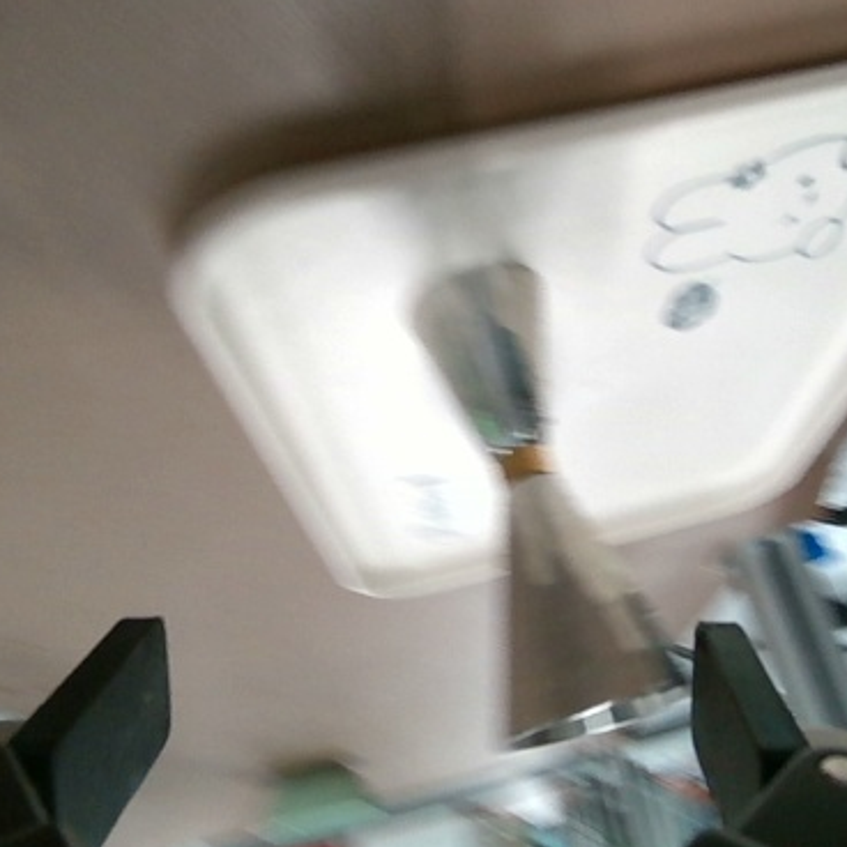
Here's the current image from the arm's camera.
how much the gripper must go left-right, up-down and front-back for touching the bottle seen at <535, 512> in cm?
Move the gripper 2.1 centimeters right, 1.9 centimeters up and 3.9 centimeters forward.
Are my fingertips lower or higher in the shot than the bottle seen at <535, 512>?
In the shot, the fingertips appear lower than the bottle seen at <535, 512>.
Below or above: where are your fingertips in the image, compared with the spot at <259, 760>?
The fingertips appear above the spot at <259, 760> in the image.
